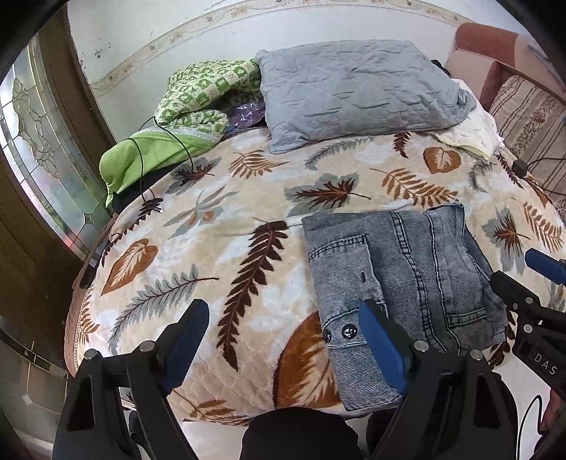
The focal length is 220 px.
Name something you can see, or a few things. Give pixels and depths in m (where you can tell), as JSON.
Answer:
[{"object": "grey denim pants", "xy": [399, 283], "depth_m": 0.182}, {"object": "glass door", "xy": [38, 149]}]

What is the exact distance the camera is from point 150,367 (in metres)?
0.060

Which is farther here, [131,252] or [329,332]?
[131,252]

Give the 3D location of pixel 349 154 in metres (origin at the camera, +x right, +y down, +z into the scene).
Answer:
(0.160, -0.209, 0.465)

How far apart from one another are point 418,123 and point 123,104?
1.313 m

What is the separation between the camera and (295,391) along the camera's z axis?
205 mm

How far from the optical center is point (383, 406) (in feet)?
0.437

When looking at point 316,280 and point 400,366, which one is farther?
point 316,280

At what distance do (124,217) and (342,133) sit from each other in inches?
24.23

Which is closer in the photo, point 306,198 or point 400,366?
point 400,366

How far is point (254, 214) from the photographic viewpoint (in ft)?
1.246

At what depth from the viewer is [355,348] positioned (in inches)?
6.70

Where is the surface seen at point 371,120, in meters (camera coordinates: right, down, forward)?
(0.233, -0.320, 0.465)

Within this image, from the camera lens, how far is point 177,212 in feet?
1.489

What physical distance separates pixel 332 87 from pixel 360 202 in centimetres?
35.4

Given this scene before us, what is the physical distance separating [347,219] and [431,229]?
10.9cm

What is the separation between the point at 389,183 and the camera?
37.5 centimetres

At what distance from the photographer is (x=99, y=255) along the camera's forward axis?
0.409 meters
